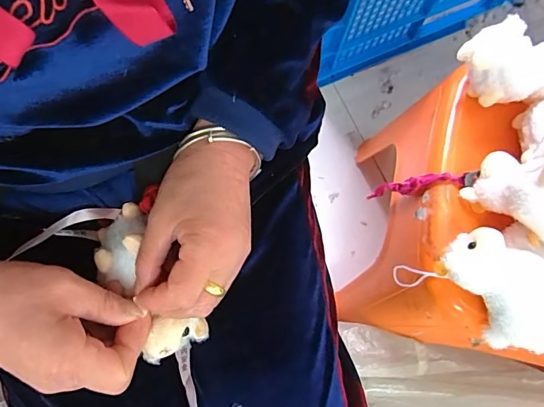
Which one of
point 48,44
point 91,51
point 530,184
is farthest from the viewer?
point 530,184

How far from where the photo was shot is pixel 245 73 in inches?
11.65

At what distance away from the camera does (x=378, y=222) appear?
0.80 metres

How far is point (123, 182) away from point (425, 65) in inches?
29.60

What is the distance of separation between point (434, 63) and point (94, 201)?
0.78 metres

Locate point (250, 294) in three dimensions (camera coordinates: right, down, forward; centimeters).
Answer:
(-1.7, 6.9, 32.0)

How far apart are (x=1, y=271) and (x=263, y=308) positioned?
0.18 meters

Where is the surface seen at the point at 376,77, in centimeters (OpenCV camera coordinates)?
(21.0, -25.6, 89.1)

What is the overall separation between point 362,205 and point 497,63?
399 mm

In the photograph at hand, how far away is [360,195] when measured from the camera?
0.82 metres

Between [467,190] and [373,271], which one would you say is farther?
[373,271]

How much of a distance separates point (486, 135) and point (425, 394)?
343 millimetres

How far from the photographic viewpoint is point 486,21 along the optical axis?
894mm

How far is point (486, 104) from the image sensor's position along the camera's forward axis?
0.48 m

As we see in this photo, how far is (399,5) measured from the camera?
0.76 m

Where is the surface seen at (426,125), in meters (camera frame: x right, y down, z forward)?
(0.188, -0.096, 0.545)

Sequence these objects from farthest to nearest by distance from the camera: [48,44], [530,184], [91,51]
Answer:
[530,184] > [91,51] > [48,44]

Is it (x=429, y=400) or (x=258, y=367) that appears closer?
(x=258, y=367)

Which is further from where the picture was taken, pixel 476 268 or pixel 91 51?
pixel 476 268

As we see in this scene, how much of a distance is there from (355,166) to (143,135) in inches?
23.36

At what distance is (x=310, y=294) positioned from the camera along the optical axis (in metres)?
0.34

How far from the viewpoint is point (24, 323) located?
0.23 m

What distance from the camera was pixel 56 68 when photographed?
0.734 ft
